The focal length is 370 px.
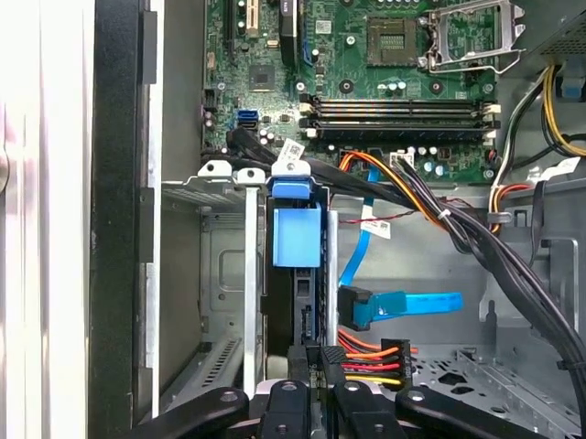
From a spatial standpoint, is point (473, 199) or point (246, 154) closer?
point (246, 154)

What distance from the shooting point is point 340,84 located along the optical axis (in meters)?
0.306

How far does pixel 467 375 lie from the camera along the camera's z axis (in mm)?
275

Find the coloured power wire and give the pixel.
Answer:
[373,366]

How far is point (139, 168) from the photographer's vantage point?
151 mm

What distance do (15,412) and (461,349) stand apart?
0.404 meters

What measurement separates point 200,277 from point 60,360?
0.154 metres

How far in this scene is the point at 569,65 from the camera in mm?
292

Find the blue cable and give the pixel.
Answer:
(408, 304)

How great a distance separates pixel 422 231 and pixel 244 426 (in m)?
0.261

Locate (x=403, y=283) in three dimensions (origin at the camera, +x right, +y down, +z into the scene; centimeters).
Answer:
(9.9, 5.3, 32.1)

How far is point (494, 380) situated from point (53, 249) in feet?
1.244

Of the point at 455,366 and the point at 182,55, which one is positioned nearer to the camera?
the point at 182,55

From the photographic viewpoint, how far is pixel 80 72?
0.331 meters

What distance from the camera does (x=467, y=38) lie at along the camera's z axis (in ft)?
1.000

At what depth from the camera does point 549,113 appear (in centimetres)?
27.7

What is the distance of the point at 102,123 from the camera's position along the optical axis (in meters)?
0.149

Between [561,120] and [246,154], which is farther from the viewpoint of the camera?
[561,120]

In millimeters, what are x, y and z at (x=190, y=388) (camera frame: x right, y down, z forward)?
(-58, 95, 209)

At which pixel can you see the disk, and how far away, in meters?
(298, 238), 0.164 meters
